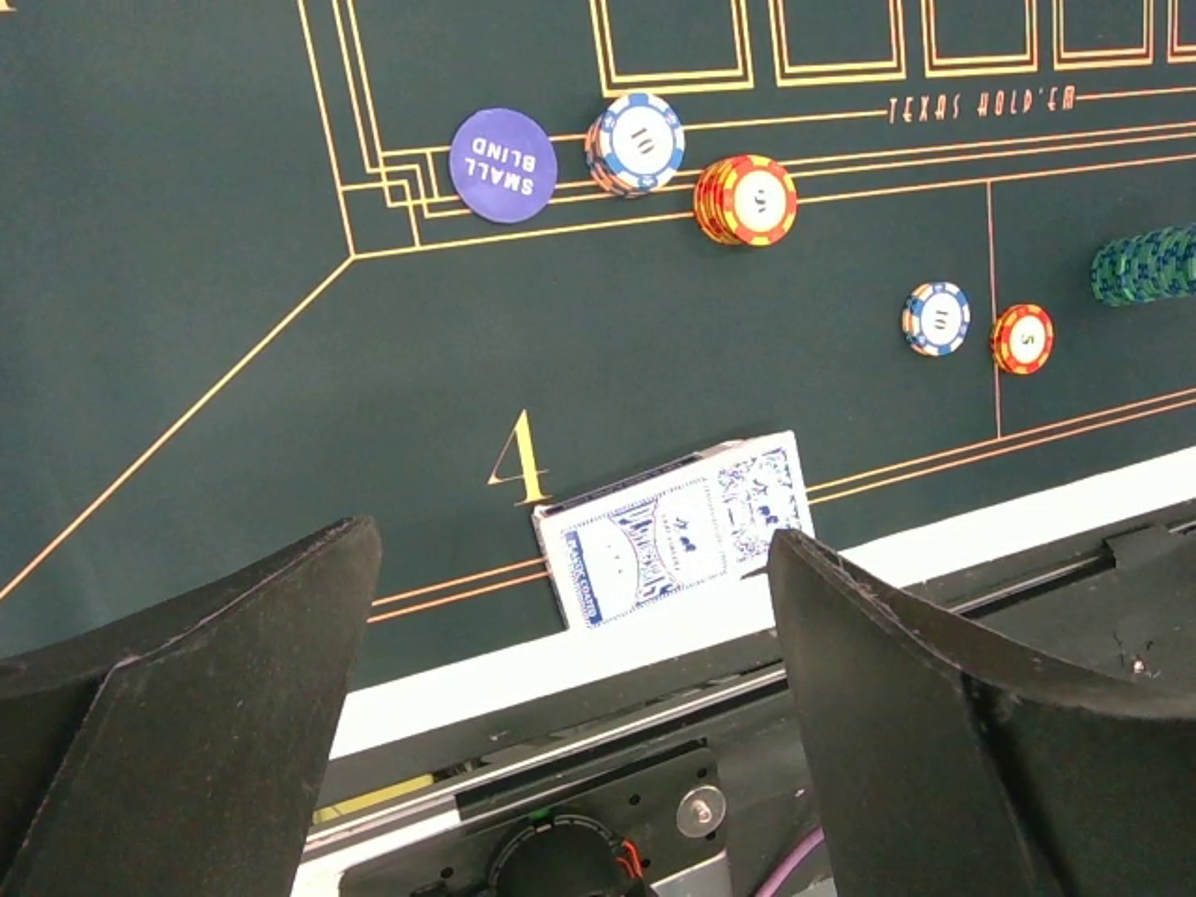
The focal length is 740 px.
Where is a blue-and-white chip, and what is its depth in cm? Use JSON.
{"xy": [937, 318], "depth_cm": 40.3}
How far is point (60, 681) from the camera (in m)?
0.069
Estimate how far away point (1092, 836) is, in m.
0.056
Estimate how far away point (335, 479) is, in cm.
31.8
